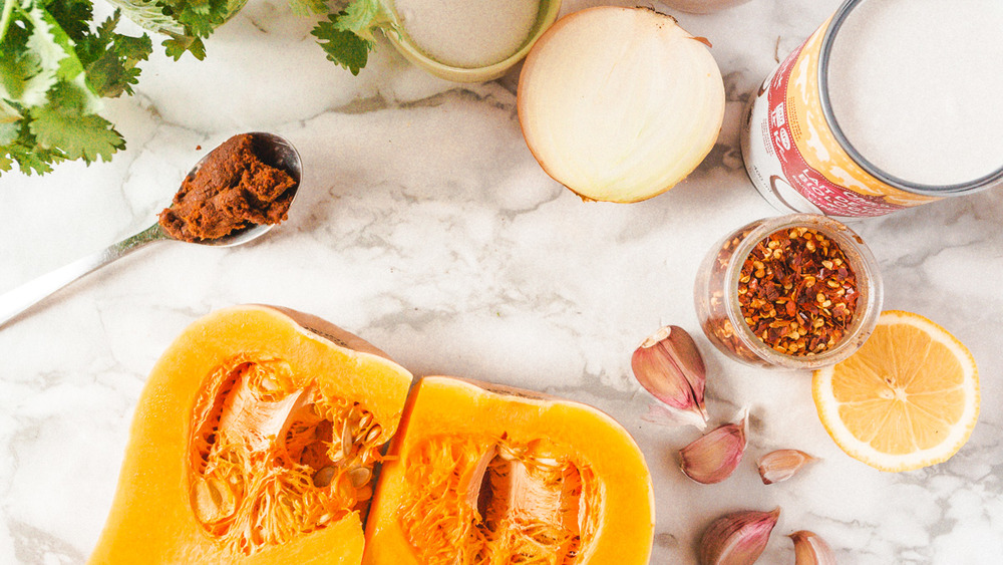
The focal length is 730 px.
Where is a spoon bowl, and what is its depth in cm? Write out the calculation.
Pixel: (271, 158)
Opposite edges: (211, 245), (287, 140)
Apparent size = sqrt((287 - 211)**2 + (245 - 140)**2) = 130 px
True size ~ 4.9 cm
Distance from the camera = focal length * true size / apparent size = 730 * 4.9 / 130 = 27.5 cm
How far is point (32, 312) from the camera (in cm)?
29.0
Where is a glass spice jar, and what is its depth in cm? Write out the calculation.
Pixel: (788, 292)
Opposite edges: (694, 298), (881, 286)
Apparent size = sqrt((881 - 694)**2 + (298 - 286)**2) = 187 px
True size ~ 6.6 cm
Distance from the camera = focal length * true size / apparent size = 730 * 6.6 / 187 = 25.8 cm
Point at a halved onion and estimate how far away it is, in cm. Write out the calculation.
Pixel: (620, 102)
Opposite edges: (518, 98), (722, 106)
Apparent size = sqrt((722 - 518)**2 + (106 - 98)**2) = 204 px
True size ~ 7.3 cm
Distance from the camera = focal length * true size / apparent size = 730 * 7.3 / 204 = 26.1 cm
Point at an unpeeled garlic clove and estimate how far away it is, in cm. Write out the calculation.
Pixel: (673, 372)
Opposite edges: (652, 334), (704, 428)
Apparent size = sqrt((704 - 652)**2 + (428 - 334)**2) = 107 px
True size ~ 4.1 cm
Distance from the camera = focal length * true size / apparent size = 730 * 4.1 / 107 = 28.0 cm
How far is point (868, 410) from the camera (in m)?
0.270
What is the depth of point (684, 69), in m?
0.260
